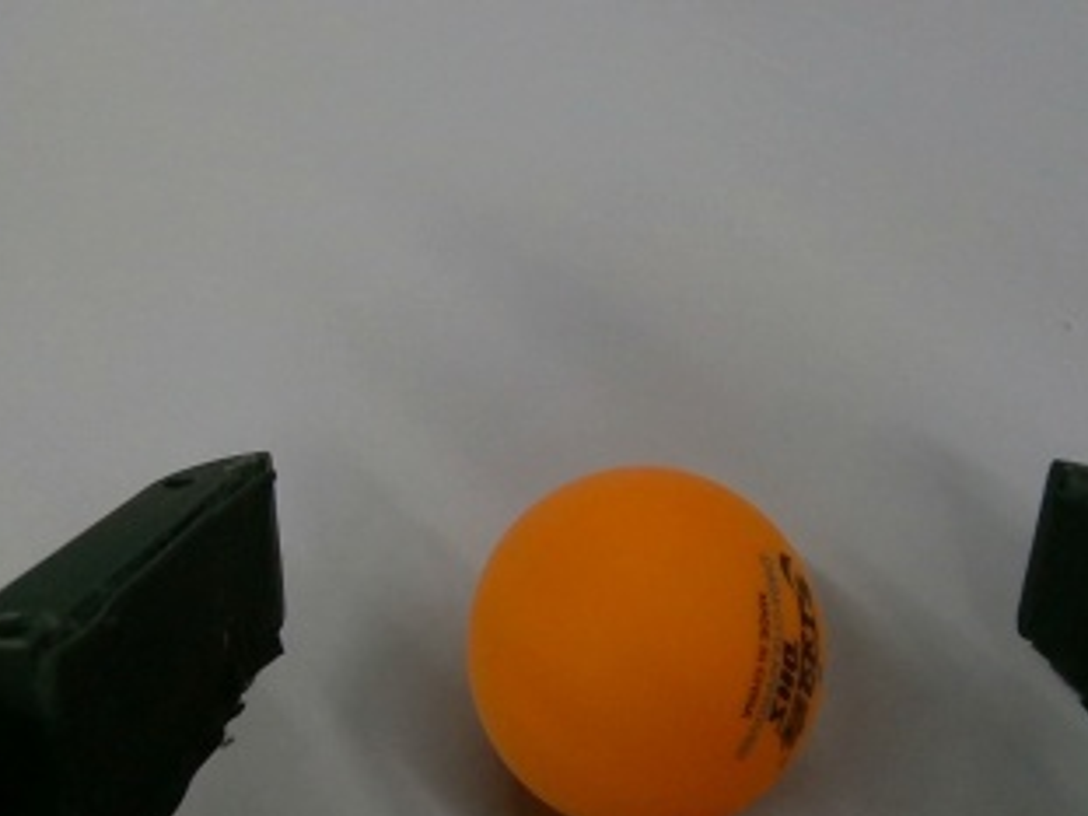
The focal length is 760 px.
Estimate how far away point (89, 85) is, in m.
0.17
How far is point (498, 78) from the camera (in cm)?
16.3
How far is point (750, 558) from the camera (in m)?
0.08
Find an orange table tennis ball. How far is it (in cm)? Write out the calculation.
Position in the image: (648, 632)
Opposite edges: (470, 651), (820, 651)
Size in pixels = 820 - 470 = 350 px
True size ~ 3.7 cm
Distance from the camera = focal length * true size / size in pixels = 760 * 3.7 / 350 = 8.0 cm
